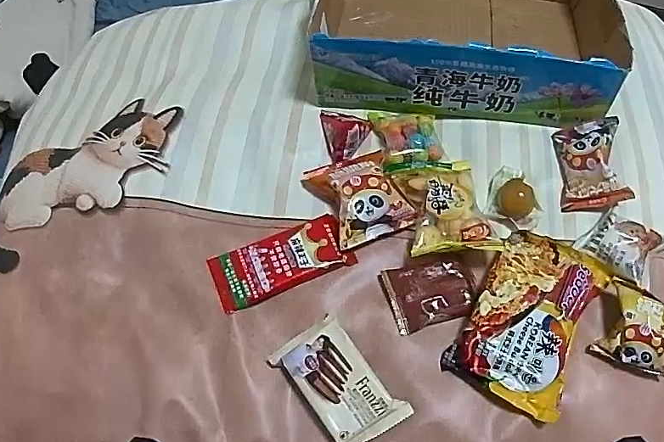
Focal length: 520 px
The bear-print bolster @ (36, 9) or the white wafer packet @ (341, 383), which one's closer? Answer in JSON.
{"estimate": "white wafer packet"}
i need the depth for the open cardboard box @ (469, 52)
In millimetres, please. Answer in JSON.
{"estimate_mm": 487}
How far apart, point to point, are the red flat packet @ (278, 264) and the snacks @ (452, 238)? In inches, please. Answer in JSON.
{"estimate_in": 7}
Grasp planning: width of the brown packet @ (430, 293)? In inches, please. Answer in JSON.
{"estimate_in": 4}
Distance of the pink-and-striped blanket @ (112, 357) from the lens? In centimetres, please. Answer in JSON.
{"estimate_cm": 46}
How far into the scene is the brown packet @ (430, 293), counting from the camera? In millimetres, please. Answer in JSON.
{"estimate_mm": 520}
